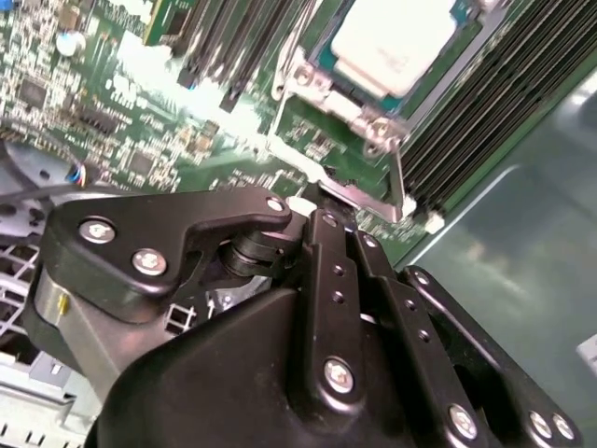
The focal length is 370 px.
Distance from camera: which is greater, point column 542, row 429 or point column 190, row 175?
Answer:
point column 190, row 175
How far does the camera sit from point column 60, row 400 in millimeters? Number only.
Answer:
182
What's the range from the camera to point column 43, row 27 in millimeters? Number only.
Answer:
164
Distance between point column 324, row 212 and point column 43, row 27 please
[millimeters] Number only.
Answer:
153
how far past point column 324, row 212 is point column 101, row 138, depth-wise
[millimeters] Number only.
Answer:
66
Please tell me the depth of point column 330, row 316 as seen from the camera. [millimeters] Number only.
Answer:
75
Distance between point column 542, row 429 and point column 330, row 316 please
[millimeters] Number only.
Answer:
50
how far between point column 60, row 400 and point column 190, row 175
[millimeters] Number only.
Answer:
131
